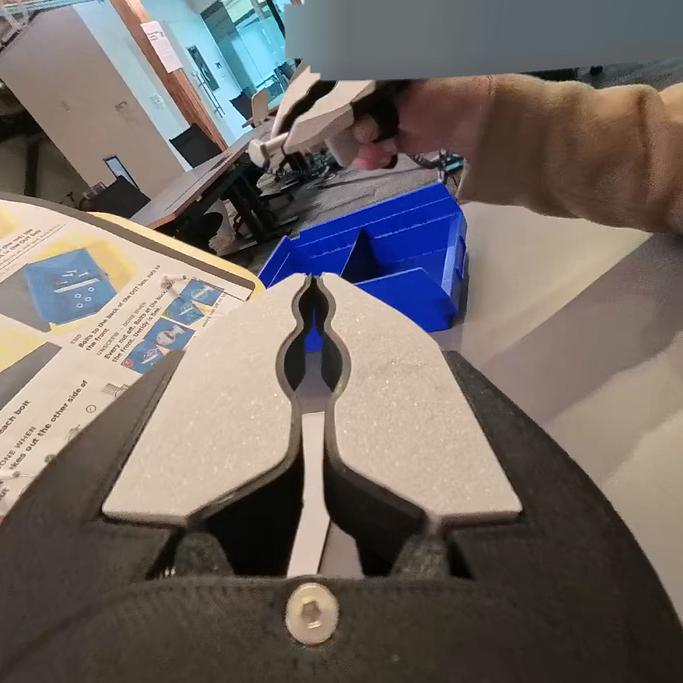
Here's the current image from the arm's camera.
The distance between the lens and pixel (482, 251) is 61.4 centimetres.
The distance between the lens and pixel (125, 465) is 6.9 centimetres.
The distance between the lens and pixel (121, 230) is 43.5 centimetres.
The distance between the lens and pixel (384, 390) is 8.6 centimetres.
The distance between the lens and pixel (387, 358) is 9.4 centimetres.
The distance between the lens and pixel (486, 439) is 7.7 centimetres.
